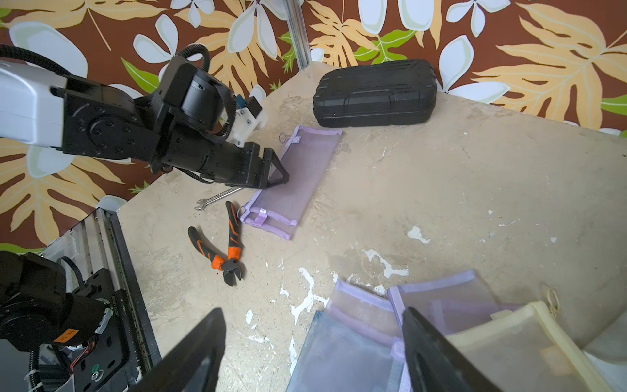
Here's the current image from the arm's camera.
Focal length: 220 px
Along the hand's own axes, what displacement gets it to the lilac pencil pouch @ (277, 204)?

Shift 69 mm left, 116 mm down and 307 mm forward.

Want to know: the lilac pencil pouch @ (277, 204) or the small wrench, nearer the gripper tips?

The answer is the lilac pencil pouch.

